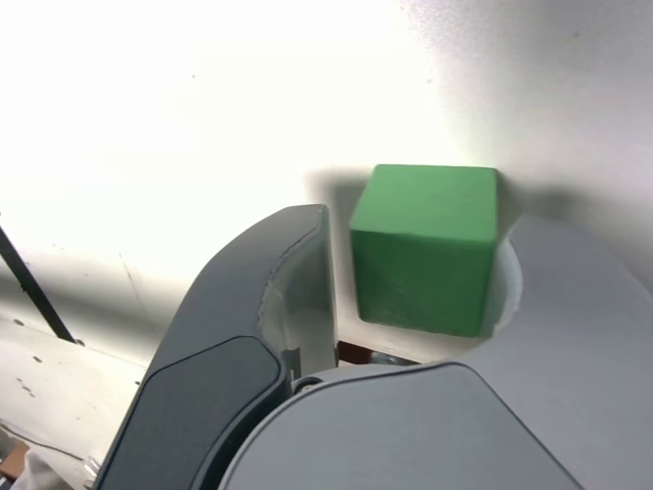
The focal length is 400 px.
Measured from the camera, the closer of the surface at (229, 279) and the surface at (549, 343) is the surface at (549, 343).
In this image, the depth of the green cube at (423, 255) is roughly 10.5 cm.
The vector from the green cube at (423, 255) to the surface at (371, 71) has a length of 6.1 cm.
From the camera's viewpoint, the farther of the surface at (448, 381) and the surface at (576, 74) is the surface at (576, 74).
